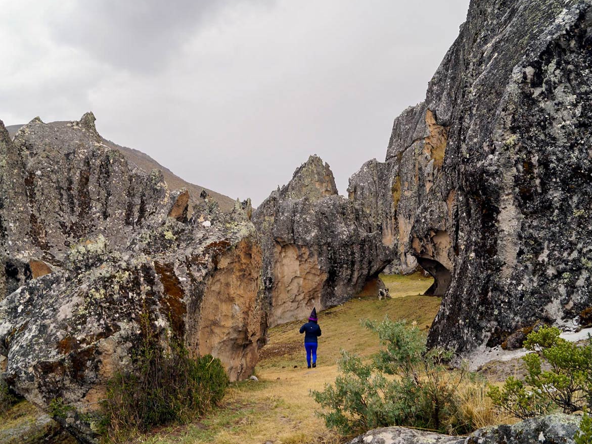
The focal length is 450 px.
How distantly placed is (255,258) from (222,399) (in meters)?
3.08

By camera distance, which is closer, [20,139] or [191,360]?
[191,360]

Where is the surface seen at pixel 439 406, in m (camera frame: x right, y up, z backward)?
(1.41, -1.81, -4.45)

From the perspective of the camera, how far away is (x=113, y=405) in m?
5.94

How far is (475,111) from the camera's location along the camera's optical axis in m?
8.57

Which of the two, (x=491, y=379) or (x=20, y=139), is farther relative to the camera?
(x=20, y=139)

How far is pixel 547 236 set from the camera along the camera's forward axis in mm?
7042

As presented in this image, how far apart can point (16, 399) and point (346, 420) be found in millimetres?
5349

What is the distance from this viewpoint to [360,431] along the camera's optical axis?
187 inches

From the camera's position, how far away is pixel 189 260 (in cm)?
772

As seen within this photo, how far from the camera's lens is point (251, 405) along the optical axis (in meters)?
7.08

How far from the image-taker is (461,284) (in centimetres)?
806

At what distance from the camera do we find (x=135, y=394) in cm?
605

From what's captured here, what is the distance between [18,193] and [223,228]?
30.5ft

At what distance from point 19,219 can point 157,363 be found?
10.3 metres

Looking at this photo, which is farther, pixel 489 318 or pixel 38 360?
pixel 489 318

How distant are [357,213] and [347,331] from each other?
8.62 metres

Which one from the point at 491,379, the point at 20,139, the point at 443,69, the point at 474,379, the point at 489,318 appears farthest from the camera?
the point at 443,69

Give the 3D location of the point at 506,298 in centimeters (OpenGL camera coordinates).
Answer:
(329, -120, -710)

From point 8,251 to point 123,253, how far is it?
26.1ft

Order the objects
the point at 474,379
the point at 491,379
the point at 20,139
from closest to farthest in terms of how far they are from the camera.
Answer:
the point at 474,379, the point at 491,379, the point at 20,139

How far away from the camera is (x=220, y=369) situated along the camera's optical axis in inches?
291

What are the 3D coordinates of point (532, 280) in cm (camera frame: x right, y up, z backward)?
(364, -90, -699)
